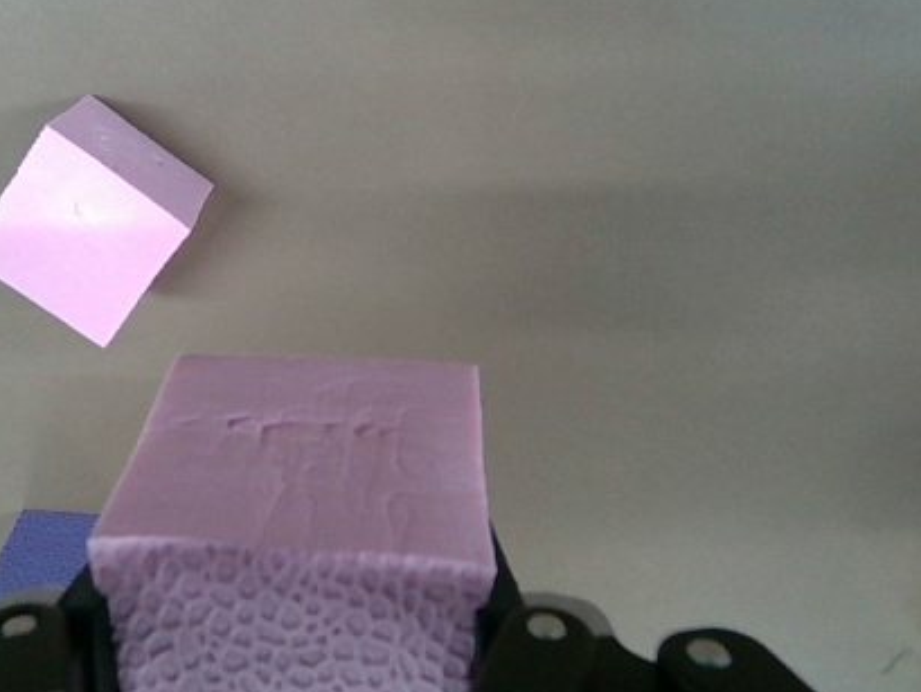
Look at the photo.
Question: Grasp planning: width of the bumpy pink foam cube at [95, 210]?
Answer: 6.0 cm

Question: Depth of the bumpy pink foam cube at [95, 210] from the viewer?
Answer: 31.0 cm

